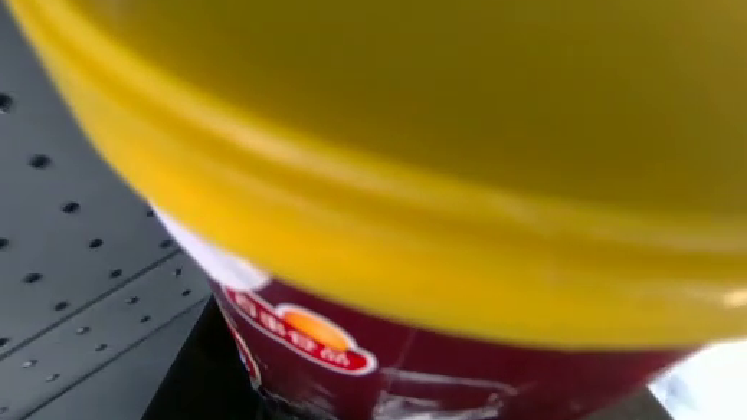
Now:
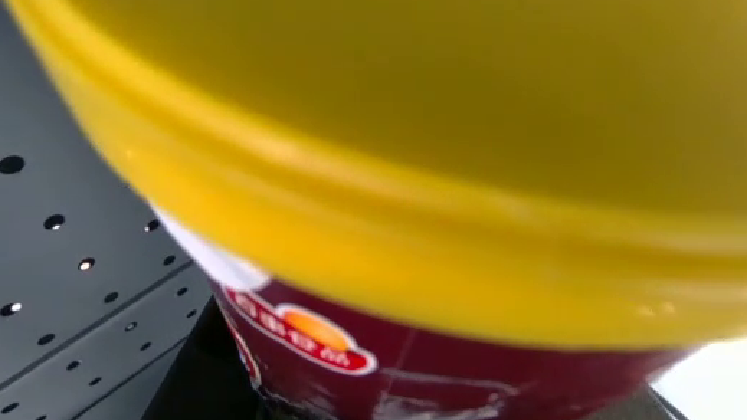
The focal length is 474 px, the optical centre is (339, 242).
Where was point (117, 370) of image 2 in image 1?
[119, 339]
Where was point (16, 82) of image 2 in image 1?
[44, 95]
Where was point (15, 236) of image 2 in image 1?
[37, 218]
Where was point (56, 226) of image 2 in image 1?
[71, 212]
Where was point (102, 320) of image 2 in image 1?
[109, 292]
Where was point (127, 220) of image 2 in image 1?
[130, 208]
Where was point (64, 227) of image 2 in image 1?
[77, 214]
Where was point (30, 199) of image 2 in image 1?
[51, 188]
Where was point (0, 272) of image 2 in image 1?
[24, 247]
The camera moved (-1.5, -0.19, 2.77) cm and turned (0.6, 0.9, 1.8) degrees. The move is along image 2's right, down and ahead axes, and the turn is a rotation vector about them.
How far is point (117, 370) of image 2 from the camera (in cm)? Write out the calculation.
Match in image 1: (119, 339)
Lens distortion: small
Without the rotation = (119, 339) rotated by (-0.6, -0.9, -1.8) degrees = (113, 352)
Shift in y = 352 - 370 = -18 px
Pixels from centre = 352 - 242 = 110 px
Depth = (focal length · move down - pixels from centre · move ahead) / shift = (474 · (-0.19) - 110 · 2.77) / (-18) = (-90.06 - 304.7) / (-18) = -394.76 / (-18) = 21.9 cm
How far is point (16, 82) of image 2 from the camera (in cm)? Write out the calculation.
Match in image 1: (44, 95)
Lens distortion: small
Without the rotation = (44, 95) rotated by (-0.6, -0.9, -1.8) degrees = (30, 108)
Shift in y = 108 - 82 = 26 px
Pixels from centre = 108 - 242 = -134 px
Depth = (focal length · move down - pixels from centre · move ahead) / shift = (474 · (-0.19) - (-134) · 2.77) / 26 = (-90.06 - (-371.18)) / 26 = 281.12 / 26 = 10.8 cm
